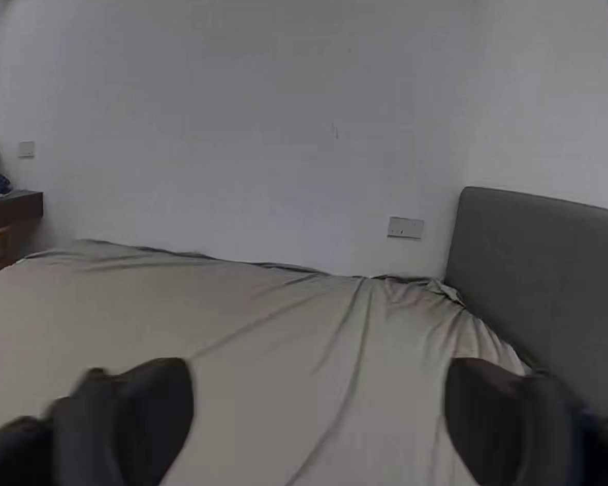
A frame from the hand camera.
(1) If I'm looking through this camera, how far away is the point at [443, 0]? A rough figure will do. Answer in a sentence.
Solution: From the lens, the point at [443, 0] is about 1.0 m away.
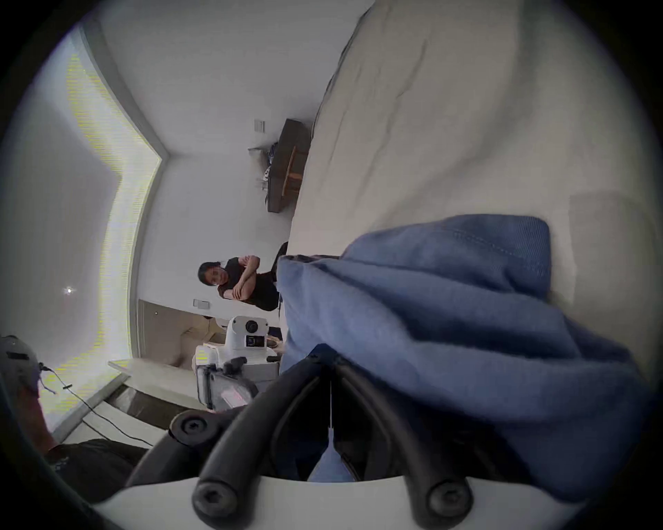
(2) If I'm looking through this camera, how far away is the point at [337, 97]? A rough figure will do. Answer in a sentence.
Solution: From the lens, the point at [337, 97] is about 0.5 m away.
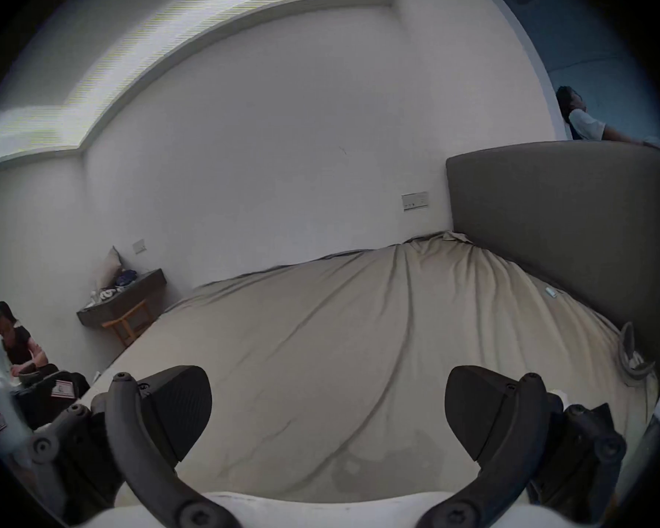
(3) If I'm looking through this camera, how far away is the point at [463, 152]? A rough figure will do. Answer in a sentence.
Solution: From the lens, the point at [463, 152] is about 1.1 m away.
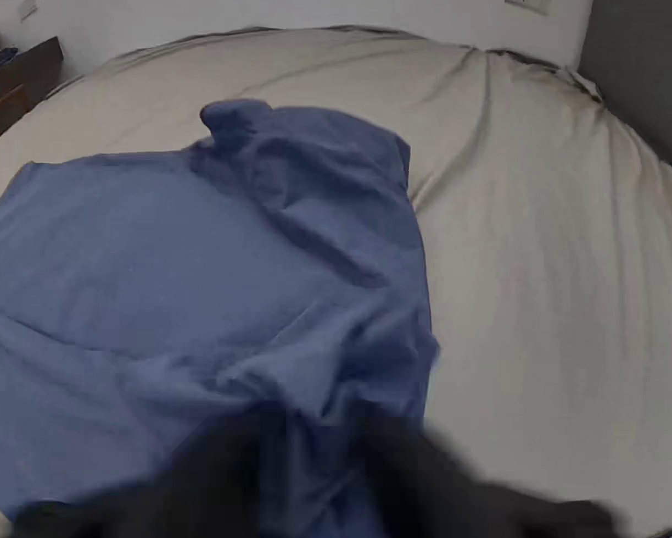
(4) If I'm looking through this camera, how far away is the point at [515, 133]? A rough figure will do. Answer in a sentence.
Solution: From the lens, the point at [515, 133] is about 0.4 m away.
